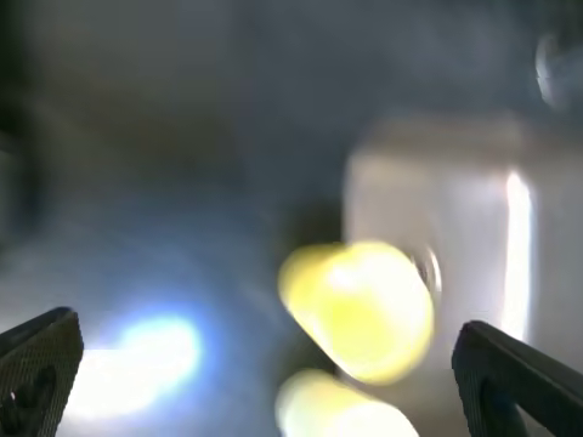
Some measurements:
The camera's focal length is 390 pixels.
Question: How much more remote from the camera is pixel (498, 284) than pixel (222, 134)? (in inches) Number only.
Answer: 5.2

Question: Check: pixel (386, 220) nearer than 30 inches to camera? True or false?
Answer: true

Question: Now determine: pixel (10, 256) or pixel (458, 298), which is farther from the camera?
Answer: pixel (458, 298)

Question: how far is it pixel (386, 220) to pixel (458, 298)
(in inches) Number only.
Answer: 4.5

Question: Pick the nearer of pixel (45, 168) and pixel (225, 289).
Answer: pixel (45, 168)

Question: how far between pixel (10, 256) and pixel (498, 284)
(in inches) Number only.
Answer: 16.9

